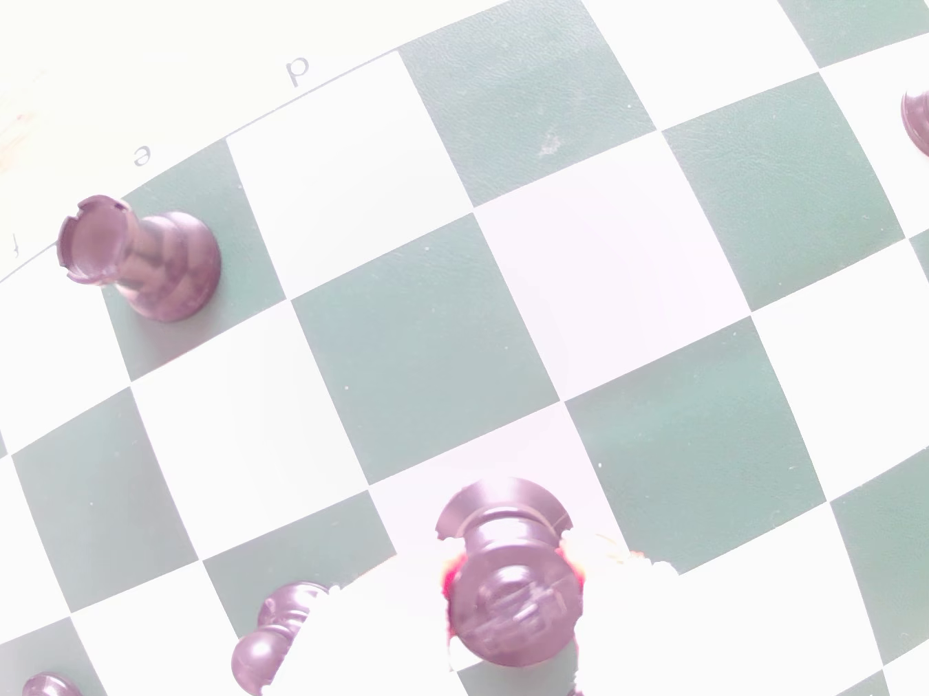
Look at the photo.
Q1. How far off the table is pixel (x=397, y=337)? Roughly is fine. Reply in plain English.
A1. Its height is 0.00 m.

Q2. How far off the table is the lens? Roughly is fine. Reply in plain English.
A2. The camera is at 0.15 m.

